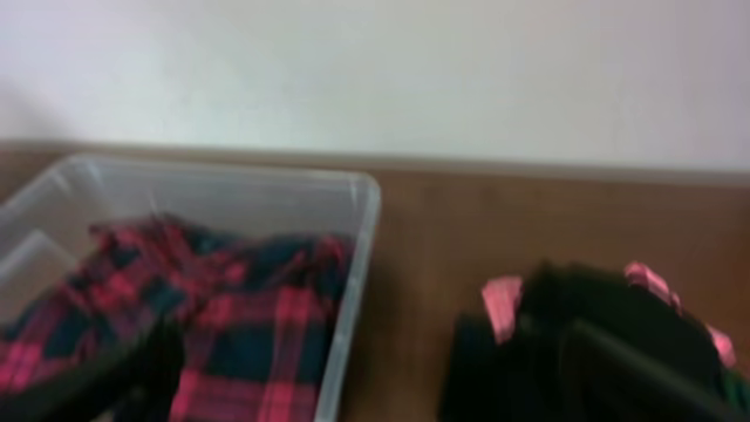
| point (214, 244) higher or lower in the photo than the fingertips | higher |
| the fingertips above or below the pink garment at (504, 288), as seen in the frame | below |
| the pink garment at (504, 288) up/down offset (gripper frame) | 18 cm down |
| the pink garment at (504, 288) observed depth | 42 cm |
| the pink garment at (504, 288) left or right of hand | right |
